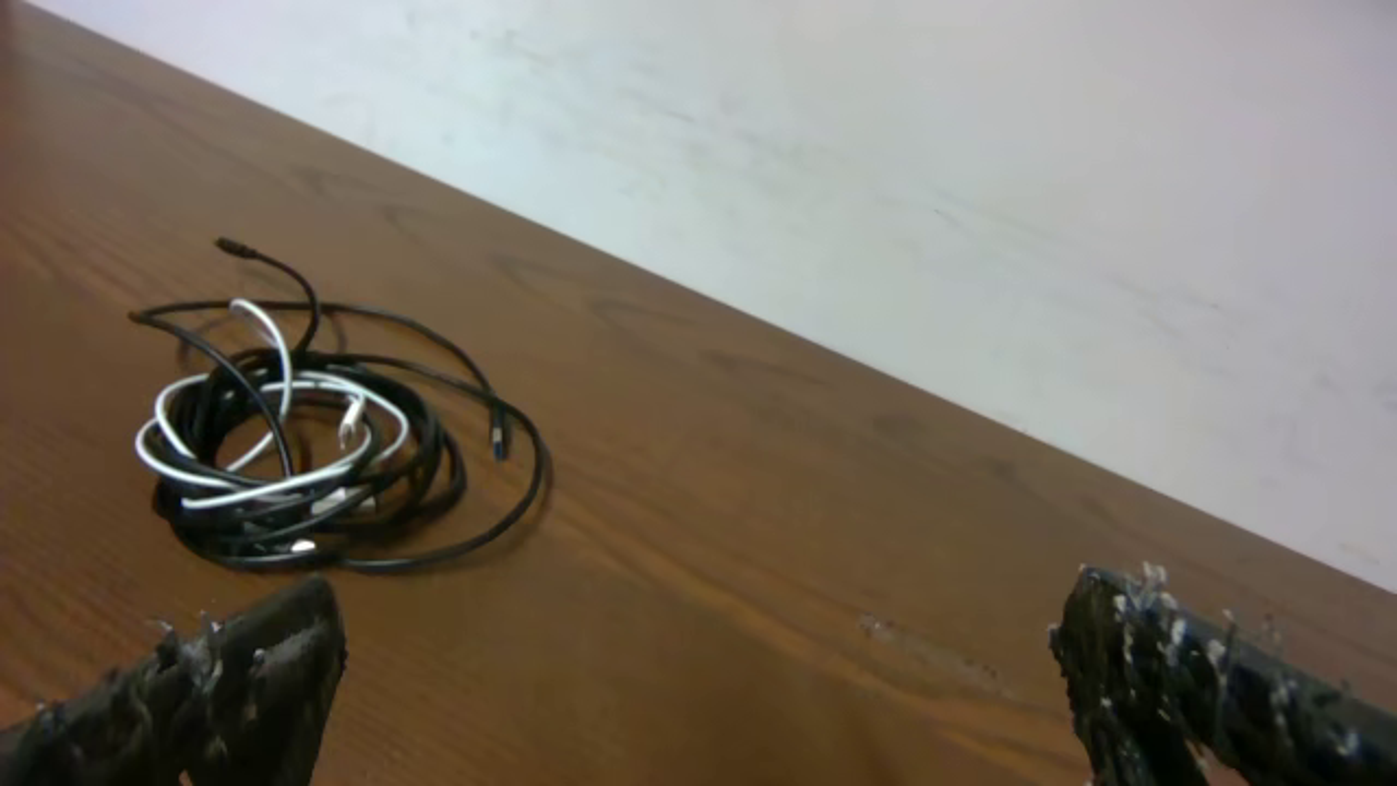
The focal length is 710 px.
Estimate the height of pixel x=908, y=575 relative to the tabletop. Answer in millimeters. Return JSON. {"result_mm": 0}
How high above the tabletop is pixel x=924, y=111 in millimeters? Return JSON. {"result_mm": 203}
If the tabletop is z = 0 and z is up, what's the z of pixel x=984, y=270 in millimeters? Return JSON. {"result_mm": 112}
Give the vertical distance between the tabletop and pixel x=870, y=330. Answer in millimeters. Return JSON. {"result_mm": 29}
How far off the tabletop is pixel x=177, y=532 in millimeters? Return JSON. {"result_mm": 0}
